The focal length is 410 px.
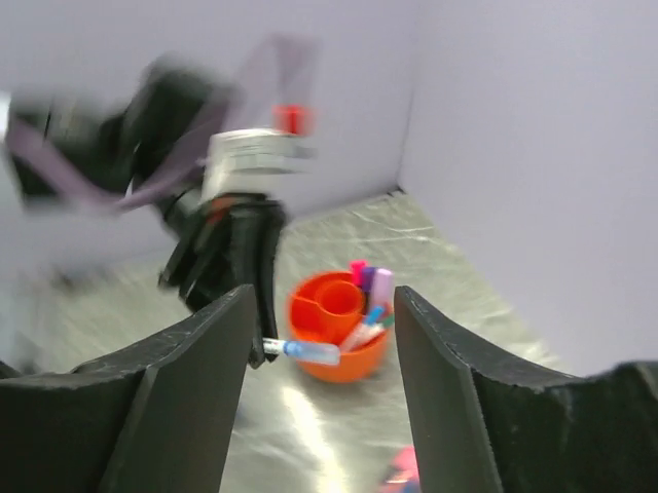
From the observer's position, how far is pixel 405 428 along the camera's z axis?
1.794ft

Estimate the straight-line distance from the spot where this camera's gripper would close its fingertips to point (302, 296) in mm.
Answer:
446

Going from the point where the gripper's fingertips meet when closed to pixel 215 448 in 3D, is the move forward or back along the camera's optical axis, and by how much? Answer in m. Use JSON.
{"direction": "back", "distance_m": 0.043}

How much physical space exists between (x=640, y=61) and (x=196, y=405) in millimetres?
521

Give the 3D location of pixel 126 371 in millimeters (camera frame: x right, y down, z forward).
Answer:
(-37, 23, 72)

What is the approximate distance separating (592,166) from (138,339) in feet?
2.22

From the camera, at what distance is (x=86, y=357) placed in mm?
597

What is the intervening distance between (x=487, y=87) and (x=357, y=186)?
359 millimetres

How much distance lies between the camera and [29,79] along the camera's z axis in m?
0.52

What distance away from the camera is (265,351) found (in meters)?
0.31

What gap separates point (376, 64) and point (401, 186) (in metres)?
0.30

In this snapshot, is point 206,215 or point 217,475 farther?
point 206,215

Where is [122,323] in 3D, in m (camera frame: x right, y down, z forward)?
(-0.341, 0.126, 0.640)

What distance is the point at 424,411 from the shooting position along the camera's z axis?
0.10 m

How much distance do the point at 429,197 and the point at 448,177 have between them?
0.09 m

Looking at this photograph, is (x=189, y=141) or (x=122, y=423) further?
(x=189, y=141)

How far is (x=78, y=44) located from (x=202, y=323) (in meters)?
0.59

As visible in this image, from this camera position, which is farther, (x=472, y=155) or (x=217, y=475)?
(x=472, y=155)

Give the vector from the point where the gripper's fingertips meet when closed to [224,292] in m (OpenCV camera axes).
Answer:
(-0.082, 0.019, 0.165)

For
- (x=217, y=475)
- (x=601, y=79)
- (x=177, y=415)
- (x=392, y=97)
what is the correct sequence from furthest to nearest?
(x=392, y=97)
(x=601, y=79)
(x=217, y=475)
(x=177, y=415)

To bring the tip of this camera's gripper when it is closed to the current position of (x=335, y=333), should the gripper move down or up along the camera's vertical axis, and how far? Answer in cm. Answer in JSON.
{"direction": "down", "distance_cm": 10.3}

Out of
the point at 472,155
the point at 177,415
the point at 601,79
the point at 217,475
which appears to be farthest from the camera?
the point at 472,155

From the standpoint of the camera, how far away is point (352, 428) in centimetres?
54.4

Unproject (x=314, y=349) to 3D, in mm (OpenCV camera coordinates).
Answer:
(-17, 78, 297)

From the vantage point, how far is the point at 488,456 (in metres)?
0.06

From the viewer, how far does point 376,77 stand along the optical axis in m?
0.73

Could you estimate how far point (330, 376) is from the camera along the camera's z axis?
0.55 m
